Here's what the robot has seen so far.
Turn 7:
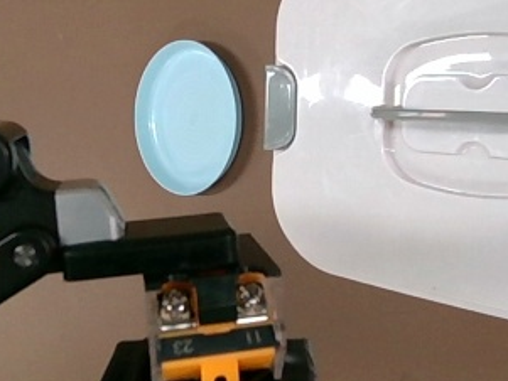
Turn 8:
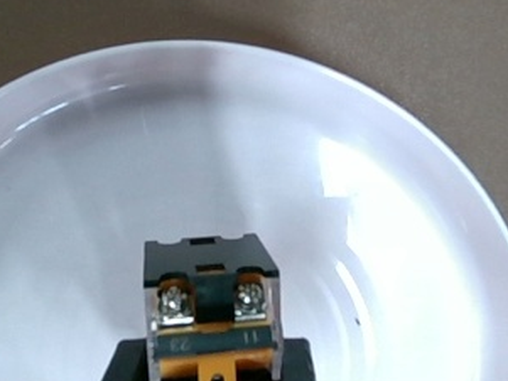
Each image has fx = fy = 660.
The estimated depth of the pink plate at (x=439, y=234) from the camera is 178 millimetres.
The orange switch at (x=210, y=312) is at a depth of 143 millimetres.
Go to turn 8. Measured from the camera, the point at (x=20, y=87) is 157 millimetres away.
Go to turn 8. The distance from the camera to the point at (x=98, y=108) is 169 millimetres.
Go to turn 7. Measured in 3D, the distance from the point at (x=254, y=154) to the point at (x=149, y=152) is 168 millimetres.
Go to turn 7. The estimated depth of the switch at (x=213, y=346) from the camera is 137 millimetres.
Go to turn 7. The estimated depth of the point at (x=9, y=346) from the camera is 1165 millimetres.
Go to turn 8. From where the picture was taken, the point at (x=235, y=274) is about 144 millimetres away.
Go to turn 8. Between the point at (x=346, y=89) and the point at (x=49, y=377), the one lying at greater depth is the point at (x=49, y=377).
